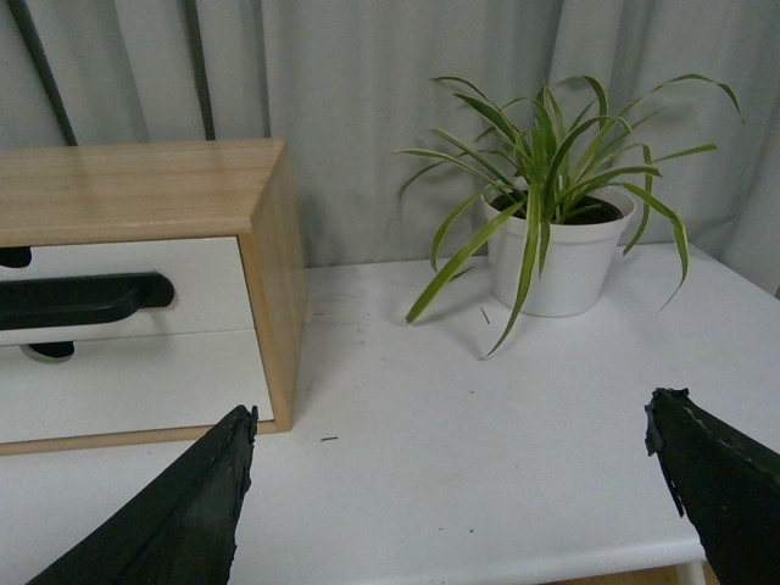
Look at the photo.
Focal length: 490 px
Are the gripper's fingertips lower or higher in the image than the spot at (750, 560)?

In the image, the gripper's fingertips appear higher than the spot at (750, 560).

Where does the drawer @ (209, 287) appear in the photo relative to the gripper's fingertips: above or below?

In the photo, the drawer @ (209, 287) is above the gripper's fingertips.

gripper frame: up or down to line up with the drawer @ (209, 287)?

Move down.

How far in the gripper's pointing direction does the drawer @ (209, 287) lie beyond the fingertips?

Around 23.8 cm forward.

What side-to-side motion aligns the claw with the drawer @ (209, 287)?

Approximately 14.3 cm left.

